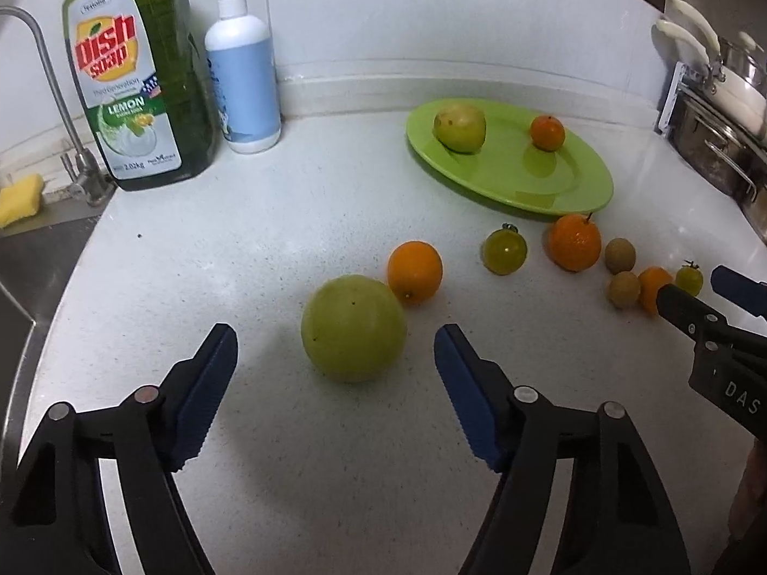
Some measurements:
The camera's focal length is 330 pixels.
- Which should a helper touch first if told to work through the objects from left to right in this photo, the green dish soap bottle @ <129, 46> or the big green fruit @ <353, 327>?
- The green dish soap bottle
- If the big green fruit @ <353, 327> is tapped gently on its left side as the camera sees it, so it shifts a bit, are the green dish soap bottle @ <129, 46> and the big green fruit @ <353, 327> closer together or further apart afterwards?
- Further apart
